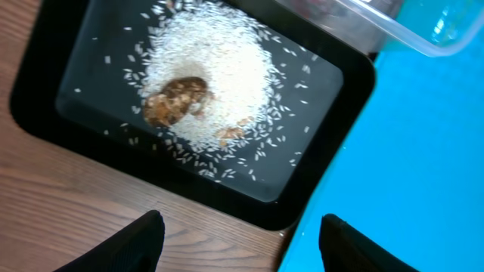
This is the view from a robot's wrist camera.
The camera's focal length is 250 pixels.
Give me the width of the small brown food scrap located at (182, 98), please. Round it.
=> approximately 3 cm
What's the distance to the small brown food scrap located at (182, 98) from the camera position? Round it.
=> approximately 22 cm
